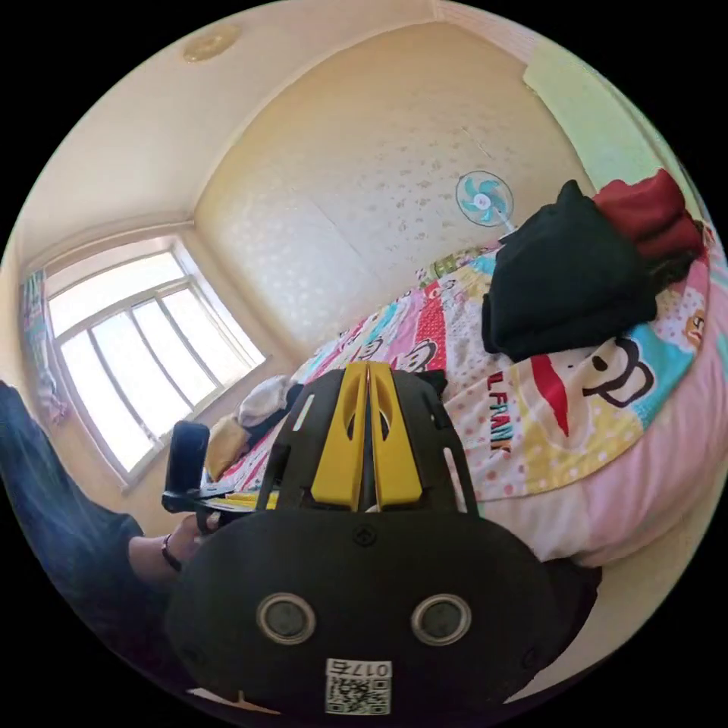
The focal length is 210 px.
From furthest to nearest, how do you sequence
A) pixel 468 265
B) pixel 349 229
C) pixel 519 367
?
1. pixel 349 229
2. pixel 468 265
3. pixel 519 367

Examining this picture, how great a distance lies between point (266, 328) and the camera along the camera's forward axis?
2.725m

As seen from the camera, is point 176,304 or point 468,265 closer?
point 468,265

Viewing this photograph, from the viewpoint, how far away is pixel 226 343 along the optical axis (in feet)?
7.896

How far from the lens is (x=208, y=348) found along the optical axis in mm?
2210

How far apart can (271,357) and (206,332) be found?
917 mm

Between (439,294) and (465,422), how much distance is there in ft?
3.405

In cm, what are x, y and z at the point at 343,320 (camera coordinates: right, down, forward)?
(-20.7, -57.7, 239.5)

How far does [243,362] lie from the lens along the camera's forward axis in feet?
8.204

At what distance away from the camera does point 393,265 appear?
1890 mm

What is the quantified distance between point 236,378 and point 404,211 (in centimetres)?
256.7

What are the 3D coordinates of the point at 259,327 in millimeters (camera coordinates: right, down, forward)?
(-1374, -578, 2660)

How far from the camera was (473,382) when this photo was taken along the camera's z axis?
0.352 meters

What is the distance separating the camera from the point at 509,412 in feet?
0.812

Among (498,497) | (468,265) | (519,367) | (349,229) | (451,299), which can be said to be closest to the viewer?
(498,497)

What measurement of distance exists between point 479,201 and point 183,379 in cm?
320.1

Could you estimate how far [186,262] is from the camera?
2.122 m

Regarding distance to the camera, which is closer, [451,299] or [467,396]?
[467,396]

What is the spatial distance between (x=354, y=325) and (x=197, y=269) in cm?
227.3

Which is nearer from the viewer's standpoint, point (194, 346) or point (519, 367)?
point (519, 367)

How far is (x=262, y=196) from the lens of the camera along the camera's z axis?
177.9 centimetres

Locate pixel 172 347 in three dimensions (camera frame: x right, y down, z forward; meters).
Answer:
(-2.138, -0.261, 1.840)

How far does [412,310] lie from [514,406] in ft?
3.647
